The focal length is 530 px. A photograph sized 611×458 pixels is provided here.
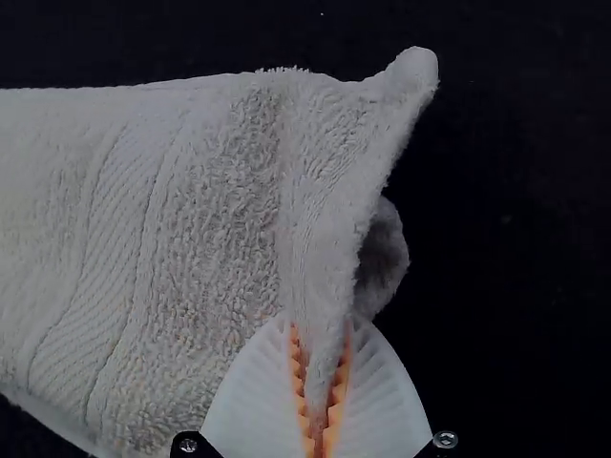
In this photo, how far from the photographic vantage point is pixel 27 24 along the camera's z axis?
210 mm

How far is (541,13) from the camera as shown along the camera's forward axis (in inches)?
5.72

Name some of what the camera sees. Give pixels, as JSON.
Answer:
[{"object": "towel", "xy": [190, 229]}]
